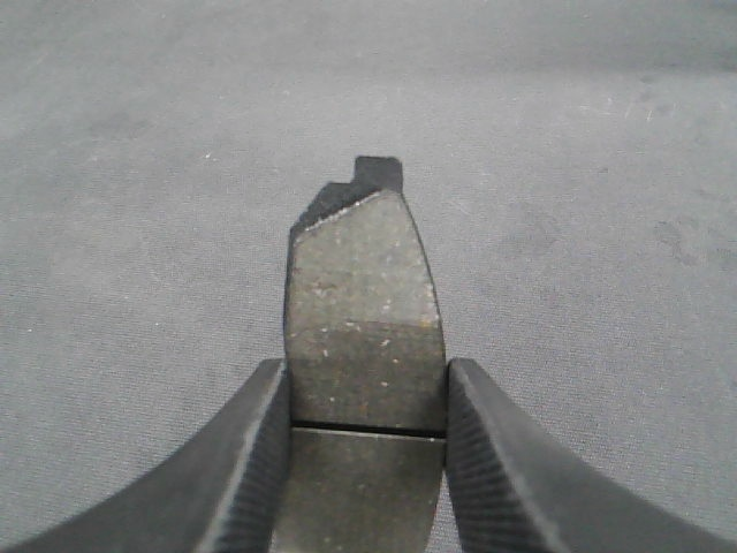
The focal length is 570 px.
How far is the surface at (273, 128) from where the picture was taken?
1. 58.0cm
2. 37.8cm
1
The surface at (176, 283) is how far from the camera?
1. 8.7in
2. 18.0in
2
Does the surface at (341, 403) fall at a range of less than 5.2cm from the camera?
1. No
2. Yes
1
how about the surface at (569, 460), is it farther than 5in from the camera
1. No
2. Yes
1
